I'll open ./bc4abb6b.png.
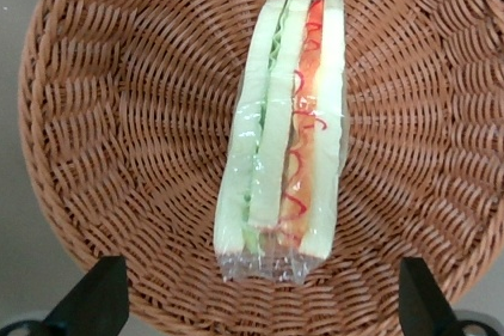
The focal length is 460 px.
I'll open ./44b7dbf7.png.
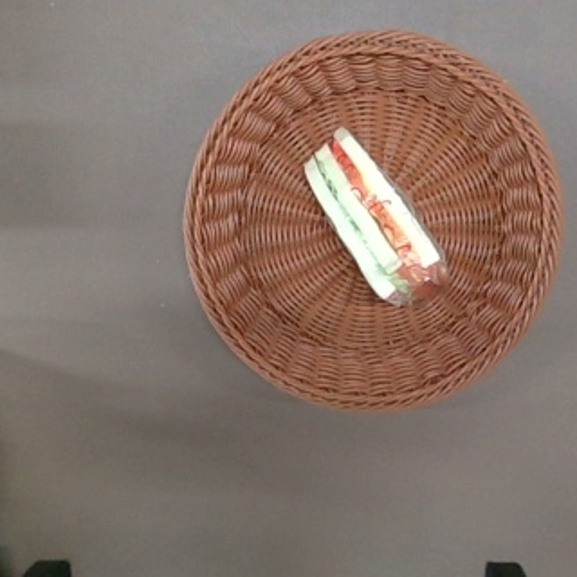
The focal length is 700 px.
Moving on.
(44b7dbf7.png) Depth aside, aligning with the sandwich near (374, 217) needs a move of 41 mm to the right and 88 mm up.
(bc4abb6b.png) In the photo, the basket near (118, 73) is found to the left of the gripper.
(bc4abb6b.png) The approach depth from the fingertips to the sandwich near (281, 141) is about 50 mm.
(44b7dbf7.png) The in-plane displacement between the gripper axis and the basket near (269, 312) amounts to 43 mm to the left and 10 mm up.
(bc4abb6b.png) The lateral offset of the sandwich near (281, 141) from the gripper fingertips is 3 mm to the right.
